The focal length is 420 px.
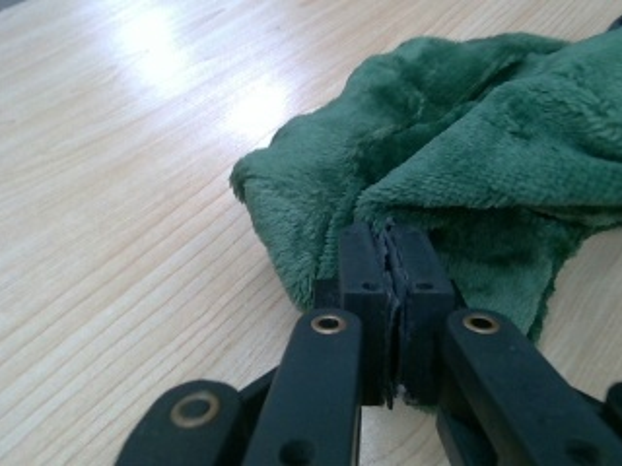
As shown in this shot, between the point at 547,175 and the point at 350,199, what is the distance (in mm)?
52

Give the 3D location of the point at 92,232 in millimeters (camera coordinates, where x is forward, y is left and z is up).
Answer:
(206, 104, 0)

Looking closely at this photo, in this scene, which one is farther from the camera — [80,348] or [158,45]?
[158,45]

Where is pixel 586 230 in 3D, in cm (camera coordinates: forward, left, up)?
(15.7, -10.7, 0.1)

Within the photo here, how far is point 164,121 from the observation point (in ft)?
0.835

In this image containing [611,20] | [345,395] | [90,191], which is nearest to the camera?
[345,395]

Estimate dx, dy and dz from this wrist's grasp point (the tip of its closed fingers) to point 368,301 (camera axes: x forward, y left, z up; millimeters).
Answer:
(-35, 5, -5)

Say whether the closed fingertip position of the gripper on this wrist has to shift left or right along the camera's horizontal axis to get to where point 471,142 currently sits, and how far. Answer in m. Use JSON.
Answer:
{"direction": "right", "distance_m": 0.022}

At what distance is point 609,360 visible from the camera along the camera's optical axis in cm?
13.5

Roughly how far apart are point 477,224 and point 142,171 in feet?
0.574

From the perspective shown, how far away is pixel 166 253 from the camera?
192 millimetres

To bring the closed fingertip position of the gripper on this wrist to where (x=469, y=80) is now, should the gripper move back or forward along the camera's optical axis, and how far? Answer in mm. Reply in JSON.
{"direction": "forward", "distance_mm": 25}

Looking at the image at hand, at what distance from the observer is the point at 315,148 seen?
131 millimetres

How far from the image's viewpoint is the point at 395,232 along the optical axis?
9.7 centimetres

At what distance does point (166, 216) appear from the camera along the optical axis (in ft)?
0.675

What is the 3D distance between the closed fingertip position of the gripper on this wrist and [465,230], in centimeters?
3.7

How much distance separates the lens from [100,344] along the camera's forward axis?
0.168 m

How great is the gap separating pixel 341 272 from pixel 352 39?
9.61 inches

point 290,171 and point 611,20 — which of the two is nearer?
point 290,171

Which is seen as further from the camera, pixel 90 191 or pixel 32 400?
pixel 90 191

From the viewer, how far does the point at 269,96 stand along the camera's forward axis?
256 mm

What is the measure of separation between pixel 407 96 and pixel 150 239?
131 millimetres

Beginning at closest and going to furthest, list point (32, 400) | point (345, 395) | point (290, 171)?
point (345, 395), point (290, 171), point (32, 400)

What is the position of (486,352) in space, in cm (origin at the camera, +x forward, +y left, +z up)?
(6.3, -2.7, -1.8)

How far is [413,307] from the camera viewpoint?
76mm

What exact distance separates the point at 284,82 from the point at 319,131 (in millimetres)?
141

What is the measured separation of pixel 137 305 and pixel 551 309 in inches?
6.35
